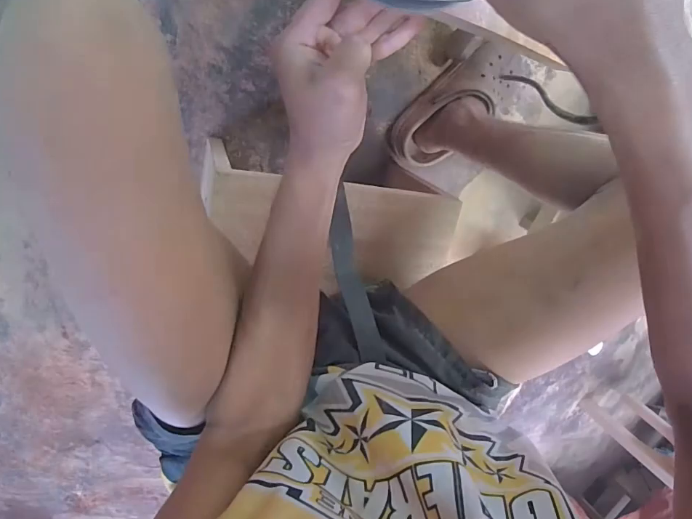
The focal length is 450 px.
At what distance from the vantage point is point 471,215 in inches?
31.87

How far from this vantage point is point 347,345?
411 millimetres

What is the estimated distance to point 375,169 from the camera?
688 mm

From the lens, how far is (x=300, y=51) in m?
0.251

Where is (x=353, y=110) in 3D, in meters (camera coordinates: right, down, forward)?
(0.003, -0.088, 0.256)

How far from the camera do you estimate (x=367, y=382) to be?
327mm

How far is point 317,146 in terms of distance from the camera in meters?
0.273

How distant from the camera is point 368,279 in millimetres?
547

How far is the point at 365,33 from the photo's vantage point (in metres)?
0.274

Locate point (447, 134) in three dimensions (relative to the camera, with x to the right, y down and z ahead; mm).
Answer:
(144, -180, 618)

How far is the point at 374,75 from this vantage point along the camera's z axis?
2.059 feet
